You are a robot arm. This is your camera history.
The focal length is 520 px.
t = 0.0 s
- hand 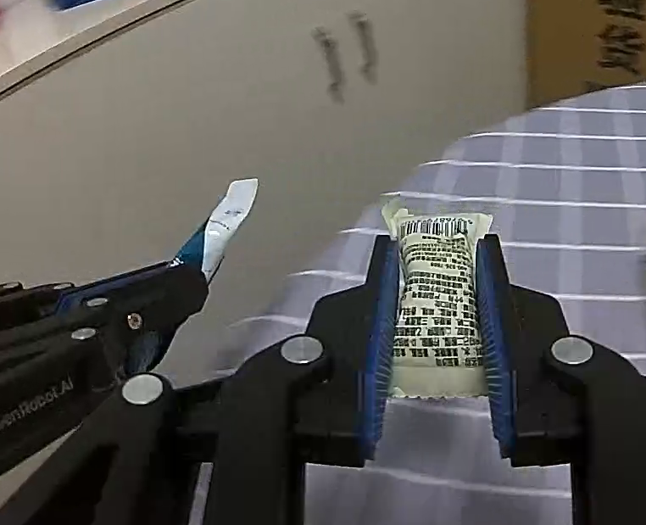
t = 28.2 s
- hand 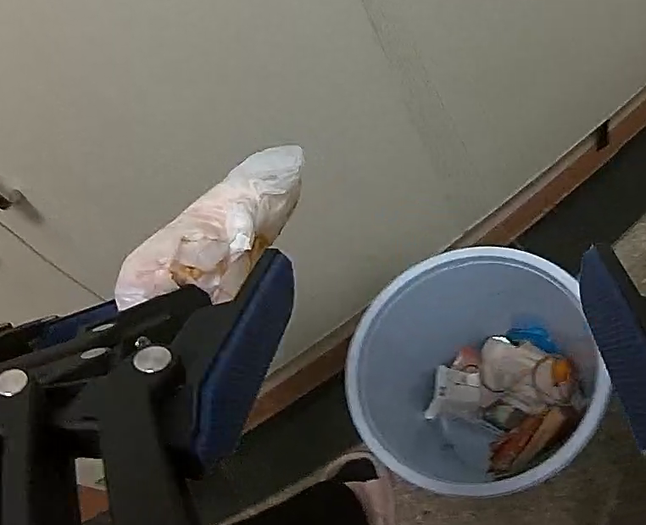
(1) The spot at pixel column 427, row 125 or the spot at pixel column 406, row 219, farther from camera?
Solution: My answer is the spot at pixel column 406, row 219.
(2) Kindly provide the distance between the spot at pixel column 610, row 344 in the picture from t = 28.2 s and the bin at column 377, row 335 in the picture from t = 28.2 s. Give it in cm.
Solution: About 45.3 cm.
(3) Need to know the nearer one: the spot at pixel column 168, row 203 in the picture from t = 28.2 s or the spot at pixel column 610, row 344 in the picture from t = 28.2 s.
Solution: That's the spot at pixel column 610, row 344 in the picture from t = 28.2 s.
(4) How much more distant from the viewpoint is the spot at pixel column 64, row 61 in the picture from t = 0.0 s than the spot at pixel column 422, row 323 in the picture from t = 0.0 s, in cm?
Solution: Just about 41.4 cm.
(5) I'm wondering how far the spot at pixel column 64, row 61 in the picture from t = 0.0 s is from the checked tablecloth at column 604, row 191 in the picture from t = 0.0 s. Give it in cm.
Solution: ~56.4 cm
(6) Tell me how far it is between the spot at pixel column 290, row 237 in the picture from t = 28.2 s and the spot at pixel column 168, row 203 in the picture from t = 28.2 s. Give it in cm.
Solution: Close to 15.3 cm.
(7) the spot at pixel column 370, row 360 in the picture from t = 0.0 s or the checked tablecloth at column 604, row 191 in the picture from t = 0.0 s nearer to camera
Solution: Pretty sure it's the spot at pixel column 370, row 360 in the picture from t = 0.0 s.
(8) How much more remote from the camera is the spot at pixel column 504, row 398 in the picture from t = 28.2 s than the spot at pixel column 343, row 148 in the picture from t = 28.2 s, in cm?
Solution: That's about 10.6 cm.
